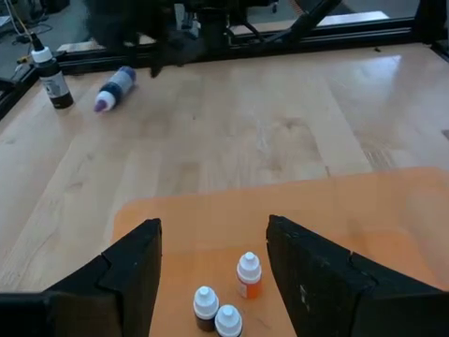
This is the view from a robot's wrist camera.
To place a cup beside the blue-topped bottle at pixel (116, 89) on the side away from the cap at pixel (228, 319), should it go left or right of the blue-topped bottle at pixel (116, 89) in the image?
left
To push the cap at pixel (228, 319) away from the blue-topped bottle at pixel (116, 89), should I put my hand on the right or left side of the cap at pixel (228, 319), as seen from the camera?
left
